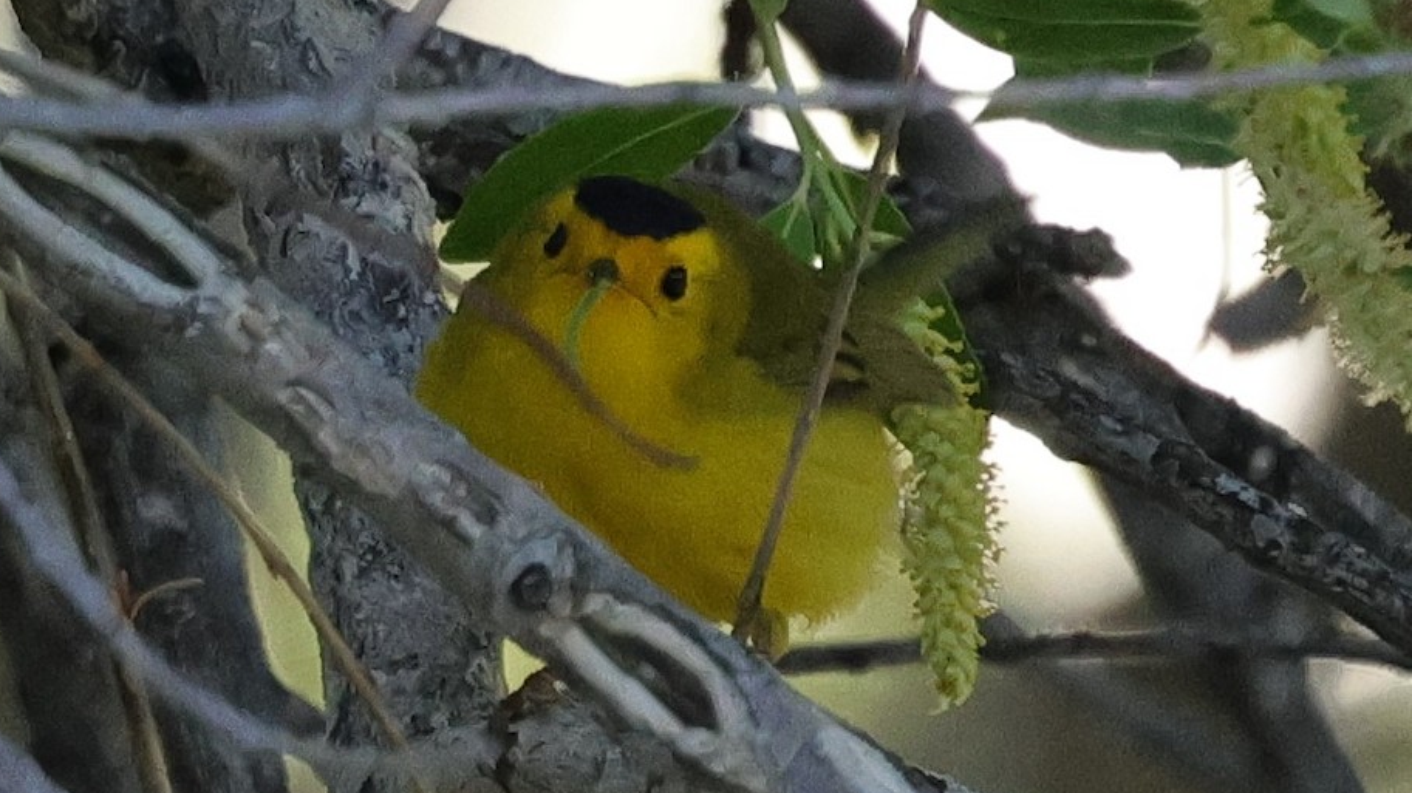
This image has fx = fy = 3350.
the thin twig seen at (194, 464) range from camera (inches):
14.2
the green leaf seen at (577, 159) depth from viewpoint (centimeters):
43.5
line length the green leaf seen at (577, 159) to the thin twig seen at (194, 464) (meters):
0.093
